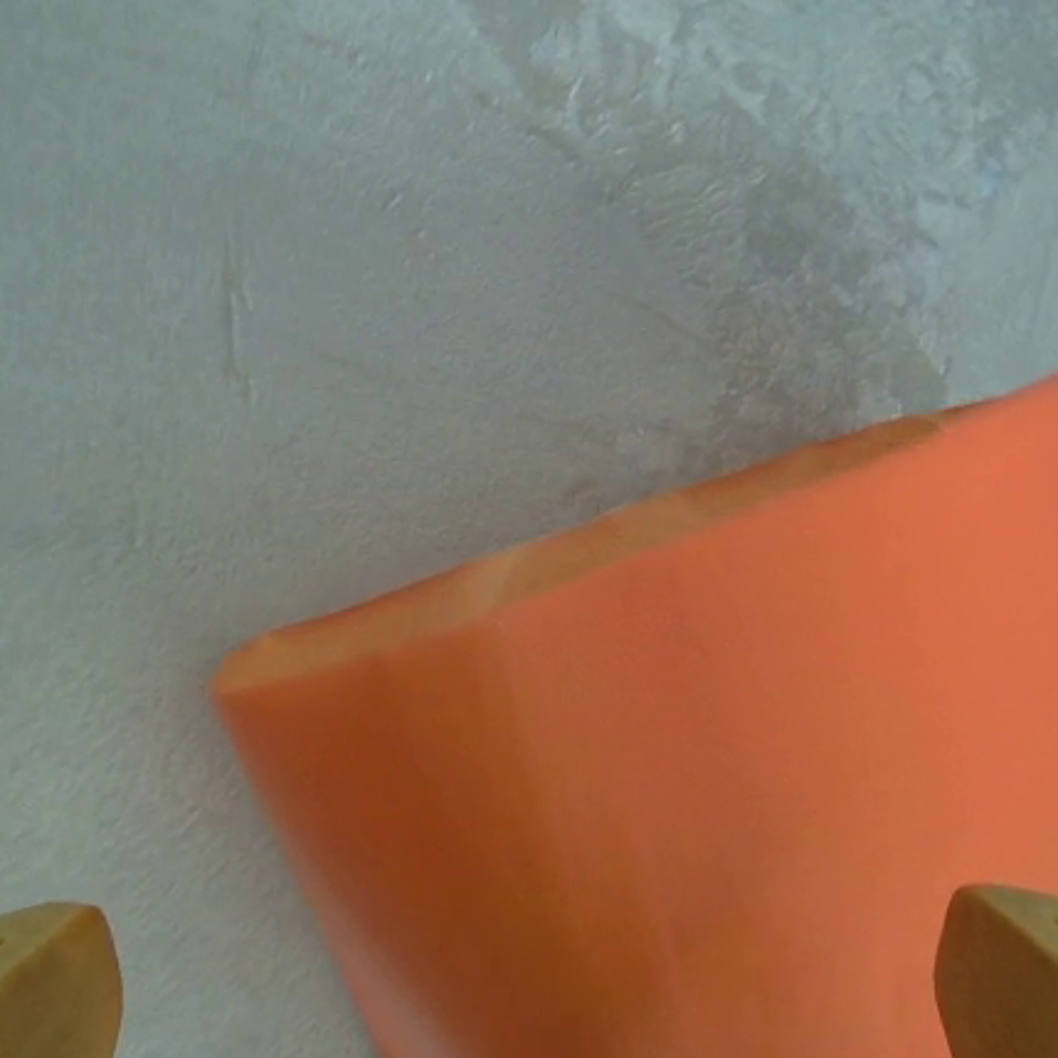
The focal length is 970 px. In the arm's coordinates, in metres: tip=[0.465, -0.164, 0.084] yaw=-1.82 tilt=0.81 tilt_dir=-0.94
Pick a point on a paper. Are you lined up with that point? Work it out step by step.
Paper: pixel (792, 790)
Where the gripper would land if it went straight down: (518, 936)
Offset right in the image: about 0.030 m
Offset up in the image: about 0.013 m
Image right, in the arm's axes = (cos(yaw), sin(yaw)) = (cos(-1.82), sin(-1.82)) = (-0.247, -0.969)
Image up, in the arm's axes = (-sin(yaw), cos(yaw)) = (0.969, -0.247)
Move = offset right * image right + offset up * image up = 0.030 * (-0.247, -0.969) + 0.013 * (0.969, -0.247) = (0.005, -0.032) m
Target = tip + move = (0.465, -0.164) + (0.005, -0.032) = (0.470, -0.196) m
Length of the move = sqrt(0.005^2 + (-0.032)^2) = 0.032 m
Lined up (within 0.02 m)? 0.032 >= 0.02, so no
